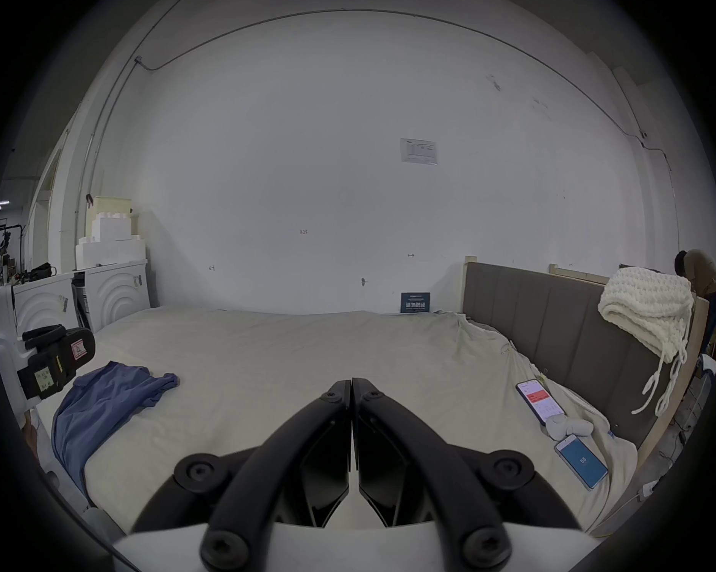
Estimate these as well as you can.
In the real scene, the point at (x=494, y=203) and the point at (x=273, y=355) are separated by 1.478 meters, point to point.
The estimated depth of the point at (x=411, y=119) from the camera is 1.067 meters.
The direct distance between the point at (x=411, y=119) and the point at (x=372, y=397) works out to 1.503 meters.
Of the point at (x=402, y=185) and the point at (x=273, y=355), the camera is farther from the point at (x=402, y=185).
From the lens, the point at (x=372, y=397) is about 0.083 meters away.
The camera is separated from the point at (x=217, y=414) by 0.371 meters.
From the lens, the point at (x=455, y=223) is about 1.181 meters away.
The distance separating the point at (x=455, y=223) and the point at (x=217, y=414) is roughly 1.387 meters.
